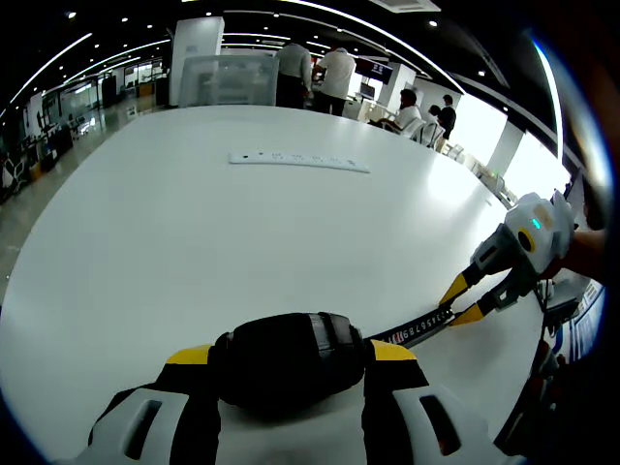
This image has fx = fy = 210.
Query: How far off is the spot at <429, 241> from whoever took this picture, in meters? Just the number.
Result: 0.285
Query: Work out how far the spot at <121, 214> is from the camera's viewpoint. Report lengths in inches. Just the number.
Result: 7.9
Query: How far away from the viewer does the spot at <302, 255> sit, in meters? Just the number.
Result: 0.215
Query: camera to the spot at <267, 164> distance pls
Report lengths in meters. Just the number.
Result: 0.334
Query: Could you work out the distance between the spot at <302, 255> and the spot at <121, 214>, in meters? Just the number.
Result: 0.250
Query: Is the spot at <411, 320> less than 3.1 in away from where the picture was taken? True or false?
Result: false
